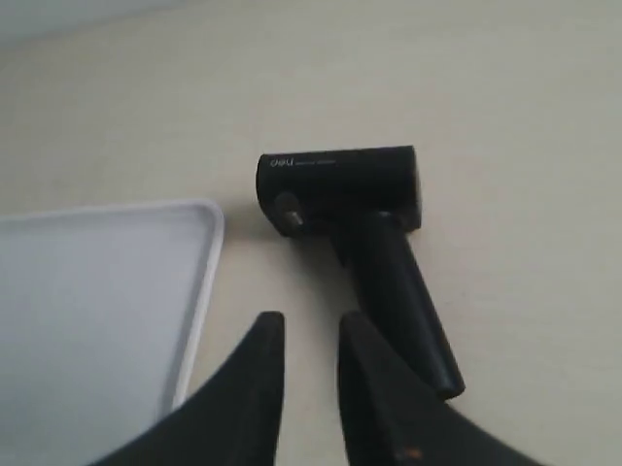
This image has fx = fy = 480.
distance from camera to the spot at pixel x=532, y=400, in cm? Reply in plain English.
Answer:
Seen from the camera, the spot at pixel x=532, y=400 lies at a depth of 24.6 centimetres.
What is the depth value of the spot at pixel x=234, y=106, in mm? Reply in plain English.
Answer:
The spot at pixel x=234, y=106 is at a depth of 456 millimetres.
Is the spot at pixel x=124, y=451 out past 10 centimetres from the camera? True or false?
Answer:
False
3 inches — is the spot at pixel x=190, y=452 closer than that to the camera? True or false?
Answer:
True
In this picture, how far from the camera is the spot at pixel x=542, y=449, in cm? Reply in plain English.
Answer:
The spot at pixel x=542, y=449 appears at a camera distance of 23.2 centimetres.
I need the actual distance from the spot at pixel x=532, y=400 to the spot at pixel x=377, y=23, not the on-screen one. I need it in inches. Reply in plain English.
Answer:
A string stretched from the spot at pixel x=532, y=400 to the spot at pixel x=377, y=23 would measure 14.2 inches.
